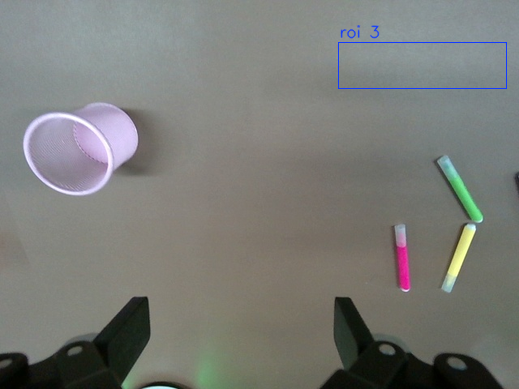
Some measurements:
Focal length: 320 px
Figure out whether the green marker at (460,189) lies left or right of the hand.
right

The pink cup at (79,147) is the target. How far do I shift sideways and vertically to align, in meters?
left: 0.232, then up: 0.106

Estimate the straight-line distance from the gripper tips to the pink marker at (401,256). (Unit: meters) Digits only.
0.421

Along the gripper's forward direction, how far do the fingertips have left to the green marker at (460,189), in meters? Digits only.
0.303

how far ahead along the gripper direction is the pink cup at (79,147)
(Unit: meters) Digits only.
0.260

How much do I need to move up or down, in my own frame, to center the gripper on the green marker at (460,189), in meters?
up: 0.049

